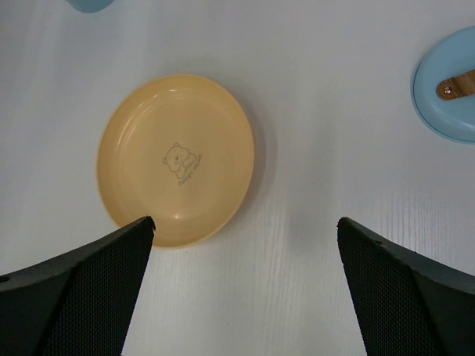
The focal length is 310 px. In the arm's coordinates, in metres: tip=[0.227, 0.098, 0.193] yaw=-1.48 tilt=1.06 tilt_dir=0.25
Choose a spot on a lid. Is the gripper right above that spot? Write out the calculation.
Lid: at (462, 90)
Going straight down, the gripper lands at: (293, 224)
Offset right in the image ≈ 0.154 m
Offset up in the image ≈ 0.114 m
Image right, in the arm's axes = (cos(yaw), sin(yaw)) = (cos(-1.48), sin(-1.48)) = (0.091, -0.996)
Image up, in the arm's axes = (-sin(yaw), cos(yaw)) = (0.996, 0.091)
Move = offset right × image right + offset up × image up = 0.154 × (0.091, -0.996) + 0.114 × (0.996, 0.091) = (0.128, -0.143) m
Goal = tip + move = (0.227, 0.098) + (0.128, -0.143) = (0.355, -0.045) m
Distance to move = √(0.128² + (-0.143)²) = 0.192 m
Lined up (within 0.02 m)? 0.192 ≥ 0.02, so no
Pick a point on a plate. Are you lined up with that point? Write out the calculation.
Plate: at (180, 160)
Going straight down, the gripper lands at: (293, 224)
Offset right in the image ≈ -0.131 m
Offset up in the image ≈ 0.075 m
Image right, in the arm's axes = (cos(yaw), sin(yaw)) = (cos(-1.48), sin(-1.48)) = (0.091, -0.996)
Image up, in the arm's axes = (-sin(yaw), cos(yaw)) = (0.996, 0.091)
Move = offset right × image right + offset up × image up = -0.131 × (0.091, -0.996) + 0.075 × (0.996, 0.091) = (0.063, 0.137) m
Goal = tip + move = (0.227, 0.098) + (0.063, 0.137) = (0.290, 0.235) m
Distance to move = √(0.063² + 0.137²) = 0.151 m
Lined up (within 0.02 m)? 0.151 ≥ 0.02, so no
